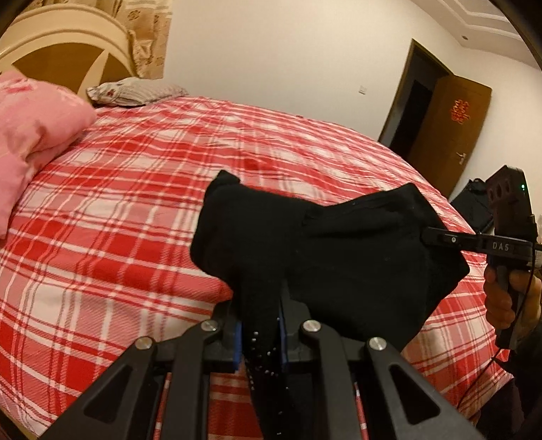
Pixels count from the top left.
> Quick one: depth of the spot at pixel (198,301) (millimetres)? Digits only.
188
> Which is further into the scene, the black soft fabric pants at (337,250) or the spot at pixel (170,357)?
black soft fabric pants at (337,250)
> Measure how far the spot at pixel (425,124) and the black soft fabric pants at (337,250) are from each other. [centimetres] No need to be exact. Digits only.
343
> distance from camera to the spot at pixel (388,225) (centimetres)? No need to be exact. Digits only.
17
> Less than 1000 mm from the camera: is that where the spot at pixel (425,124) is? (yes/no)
No.
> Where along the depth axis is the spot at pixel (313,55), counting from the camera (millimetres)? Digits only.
1732
